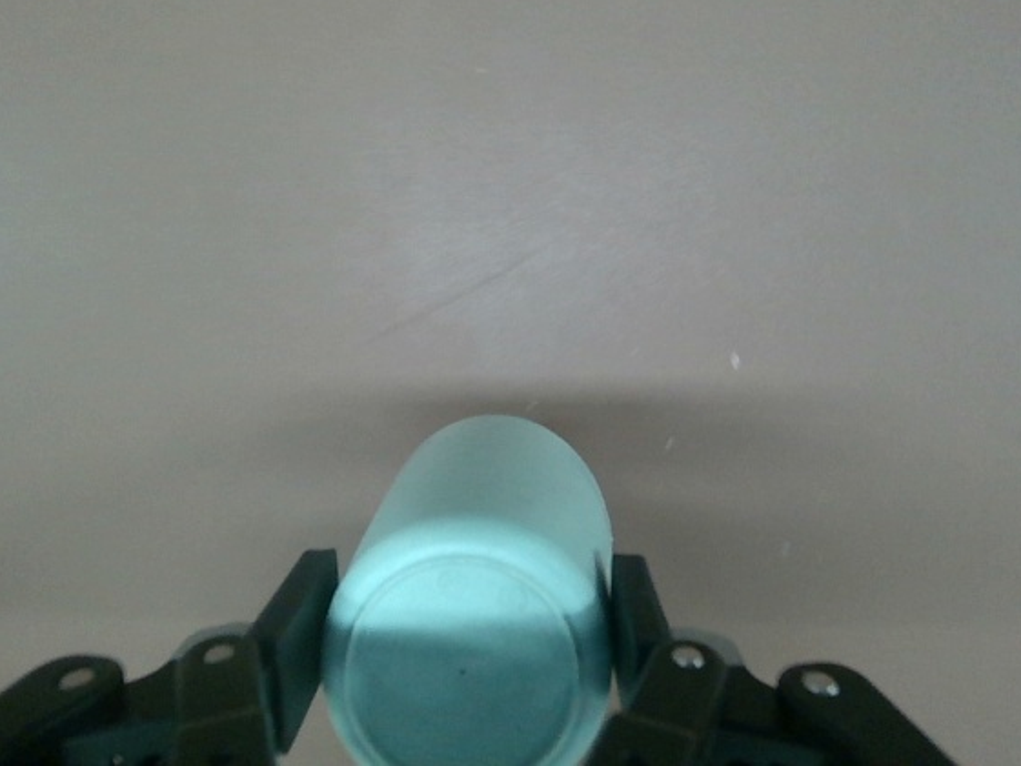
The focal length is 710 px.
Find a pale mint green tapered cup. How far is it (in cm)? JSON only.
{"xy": [466, 652], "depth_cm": 12.8}
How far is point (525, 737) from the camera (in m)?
0.128
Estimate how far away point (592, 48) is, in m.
0.280
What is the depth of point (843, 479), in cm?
28.3
